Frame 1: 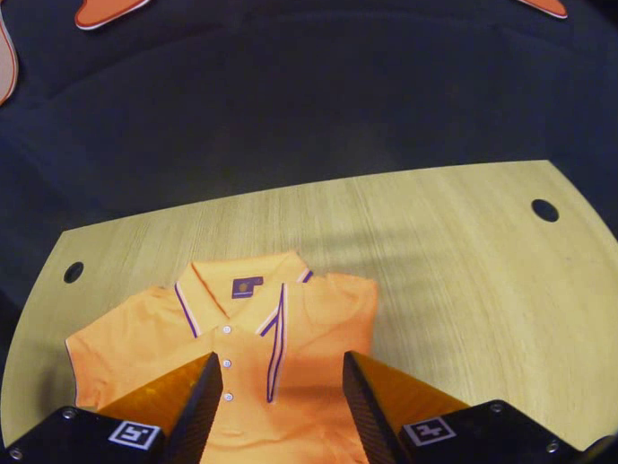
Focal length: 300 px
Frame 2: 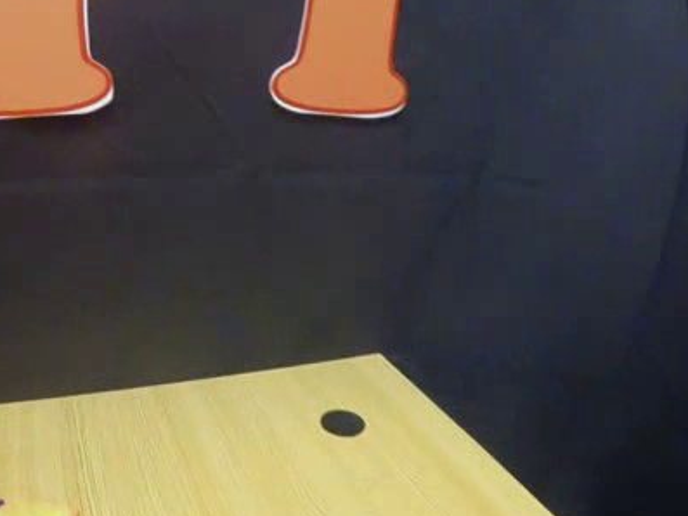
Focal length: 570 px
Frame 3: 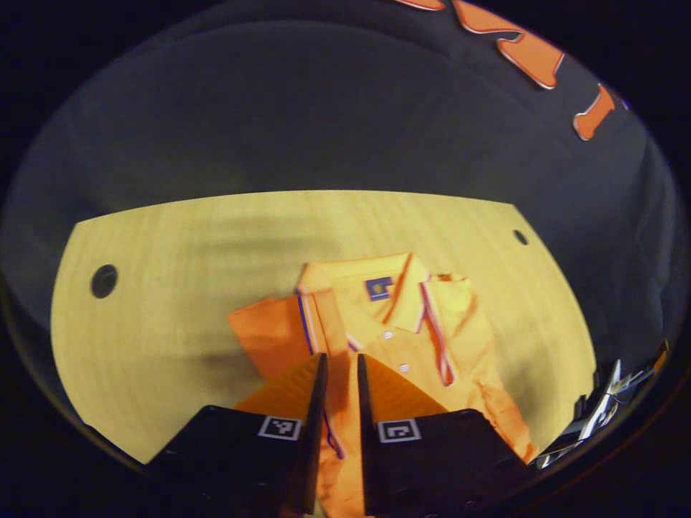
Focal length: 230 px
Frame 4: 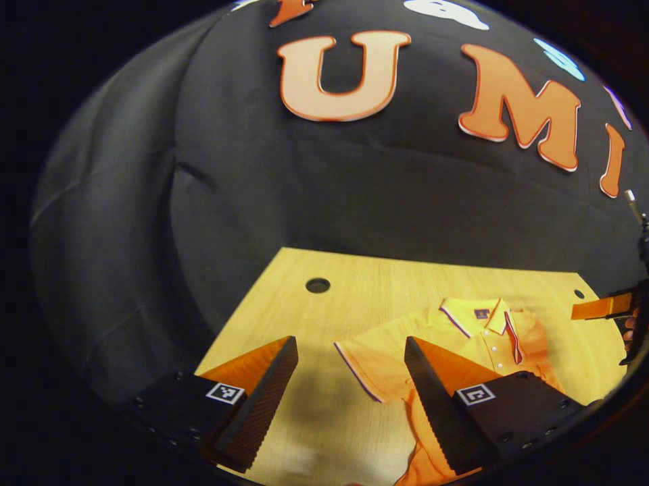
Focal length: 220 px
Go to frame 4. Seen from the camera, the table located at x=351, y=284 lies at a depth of 20 inches.
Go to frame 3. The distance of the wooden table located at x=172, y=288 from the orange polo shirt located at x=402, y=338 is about 11 inches.
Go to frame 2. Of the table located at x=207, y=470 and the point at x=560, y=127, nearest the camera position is the table located at x=207, y=470.
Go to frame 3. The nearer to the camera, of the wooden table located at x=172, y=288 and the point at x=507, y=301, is the wooden table located at x=172, y=288.
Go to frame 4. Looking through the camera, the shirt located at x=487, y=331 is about 12 inches away.
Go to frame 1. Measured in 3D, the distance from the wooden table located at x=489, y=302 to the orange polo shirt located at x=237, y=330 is 12 inches.
